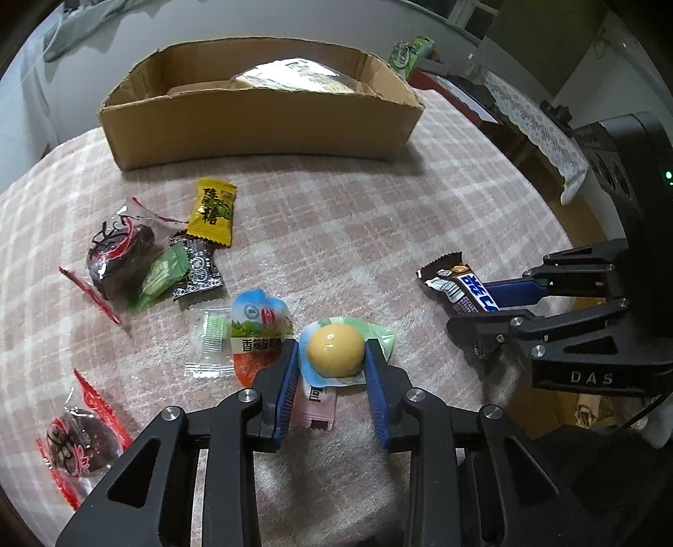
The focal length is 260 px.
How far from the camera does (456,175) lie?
9.35 inches

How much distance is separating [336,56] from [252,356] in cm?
32.7

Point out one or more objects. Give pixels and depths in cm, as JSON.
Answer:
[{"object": "green candy", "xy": [162, 278], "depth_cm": 11.7}, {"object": "bar", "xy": [459, 286], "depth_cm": 14.4}, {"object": "yellow jelly cup", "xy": [335, 351], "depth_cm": 11.0}, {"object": "open cardboard box", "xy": [261, 126], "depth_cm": 15.3}, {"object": "yellow candy", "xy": [211, 213], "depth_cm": 14.0}, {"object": "shiny packet", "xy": [295, 76], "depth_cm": 18.2}]

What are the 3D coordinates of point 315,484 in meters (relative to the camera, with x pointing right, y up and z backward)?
(-0.008, -0.100, -0.098)

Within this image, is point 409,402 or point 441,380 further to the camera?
point 441,380

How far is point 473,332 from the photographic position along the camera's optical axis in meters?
0.131

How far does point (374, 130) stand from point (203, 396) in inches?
8.28

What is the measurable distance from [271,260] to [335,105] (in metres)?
0.113

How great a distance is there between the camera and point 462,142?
286 mm

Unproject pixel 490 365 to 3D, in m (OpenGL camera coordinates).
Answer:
(0.109, -0.059, -0.147)

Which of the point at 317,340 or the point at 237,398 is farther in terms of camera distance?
the point at 317,340

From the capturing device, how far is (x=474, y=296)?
140 mm

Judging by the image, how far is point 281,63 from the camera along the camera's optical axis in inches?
7.56

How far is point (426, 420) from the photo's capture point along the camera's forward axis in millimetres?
66

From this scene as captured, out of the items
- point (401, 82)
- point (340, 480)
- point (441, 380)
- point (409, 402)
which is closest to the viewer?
point (409, 402)

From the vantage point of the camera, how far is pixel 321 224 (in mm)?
165

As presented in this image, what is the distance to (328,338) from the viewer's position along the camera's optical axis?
0.113 metres

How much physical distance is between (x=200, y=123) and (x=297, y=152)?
0.081 metres
